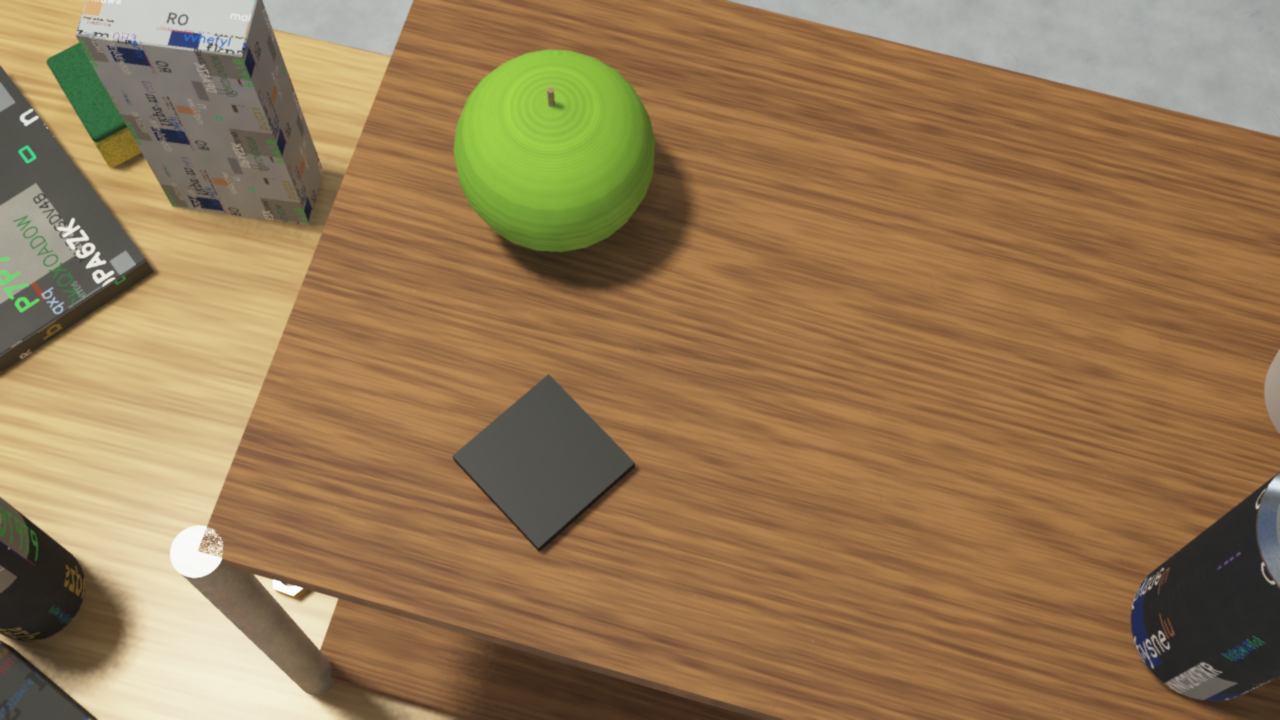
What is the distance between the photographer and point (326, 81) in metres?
0.969

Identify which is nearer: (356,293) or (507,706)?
(356,293)

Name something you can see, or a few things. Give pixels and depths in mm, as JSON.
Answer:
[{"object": "box", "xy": [207, 103], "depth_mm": 813}]

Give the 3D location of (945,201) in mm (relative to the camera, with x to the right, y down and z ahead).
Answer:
(124, -64, 658)

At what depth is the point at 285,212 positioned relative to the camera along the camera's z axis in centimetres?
92.2

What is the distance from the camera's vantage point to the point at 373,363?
629mm

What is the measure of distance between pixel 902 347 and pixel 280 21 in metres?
1.370

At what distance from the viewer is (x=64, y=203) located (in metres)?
0.920

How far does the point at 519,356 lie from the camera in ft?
2.069

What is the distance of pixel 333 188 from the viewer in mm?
943

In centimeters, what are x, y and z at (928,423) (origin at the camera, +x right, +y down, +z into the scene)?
(11.1, 2.4, 62.3)

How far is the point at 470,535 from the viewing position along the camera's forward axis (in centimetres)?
60.4

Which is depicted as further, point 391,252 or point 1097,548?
point 391,252

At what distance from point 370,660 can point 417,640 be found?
0.026 metres

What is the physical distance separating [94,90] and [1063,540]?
60.7cm

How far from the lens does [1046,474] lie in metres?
0.616

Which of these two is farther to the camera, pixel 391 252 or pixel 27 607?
pixel 27 607

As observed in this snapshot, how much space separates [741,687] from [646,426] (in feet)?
0.345
